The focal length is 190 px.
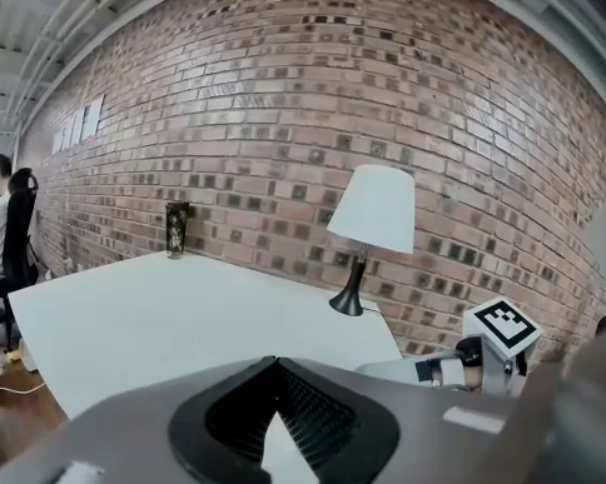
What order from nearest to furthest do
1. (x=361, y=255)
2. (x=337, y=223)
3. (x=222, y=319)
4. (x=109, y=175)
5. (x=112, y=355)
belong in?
(x=112, y=355) → (x=222, y=319) → (x=337, y=223) → (x=361, y=255) → (x=109, y=175)

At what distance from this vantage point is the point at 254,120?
23.69 inches

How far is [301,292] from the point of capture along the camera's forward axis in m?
0.56

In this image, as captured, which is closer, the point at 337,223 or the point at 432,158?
the point at 337,223

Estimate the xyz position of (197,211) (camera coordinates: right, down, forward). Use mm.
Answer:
(-404, -126, 662)

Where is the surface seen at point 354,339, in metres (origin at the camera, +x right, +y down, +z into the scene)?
(0.117, 0.207, 0.372)

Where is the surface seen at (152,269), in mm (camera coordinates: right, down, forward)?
(-445, 72, 450)

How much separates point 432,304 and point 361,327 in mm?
344

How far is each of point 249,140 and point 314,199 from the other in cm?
30.9

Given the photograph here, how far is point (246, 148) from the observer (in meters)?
0.62

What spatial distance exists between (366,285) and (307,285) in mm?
195

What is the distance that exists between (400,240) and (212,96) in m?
0.82

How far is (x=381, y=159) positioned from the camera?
22.25 inches

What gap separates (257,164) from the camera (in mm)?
616

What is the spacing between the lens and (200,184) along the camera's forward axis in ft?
2.13

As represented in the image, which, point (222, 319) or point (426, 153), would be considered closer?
point (222, 319)

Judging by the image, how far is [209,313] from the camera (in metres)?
0.34

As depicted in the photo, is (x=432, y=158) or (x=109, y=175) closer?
(x=432, y=158)

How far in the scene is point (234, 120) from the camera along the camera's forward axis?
2.002 feet

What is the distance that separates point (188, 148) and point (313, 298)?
29.02 inches

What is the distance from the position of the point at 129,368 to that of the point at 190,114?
0.88 m

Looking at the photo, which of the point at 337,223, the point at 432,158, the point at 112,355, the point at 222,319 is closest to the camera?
the point at 112,355

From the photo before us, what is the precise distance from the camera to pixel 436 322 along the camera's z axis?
583 millimetres
